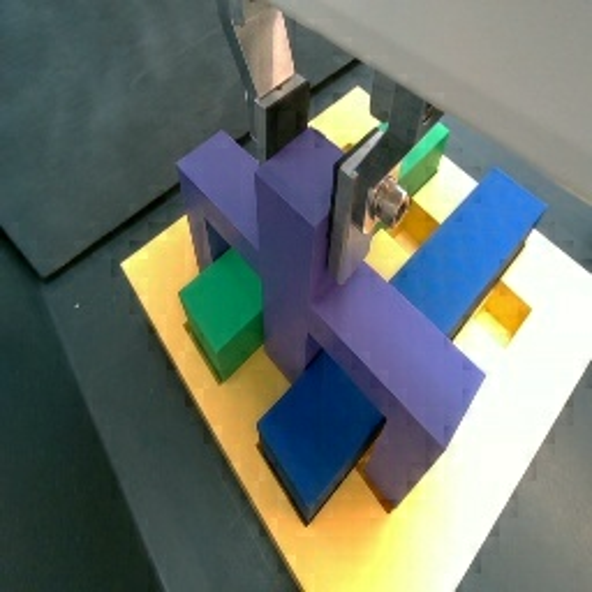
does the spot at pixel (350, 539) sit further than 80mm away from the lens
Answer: Yes.
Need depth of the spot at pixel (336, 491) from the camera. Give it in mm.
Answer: 181mm.
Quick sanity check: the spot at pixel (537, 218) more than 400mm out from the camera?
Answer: No.
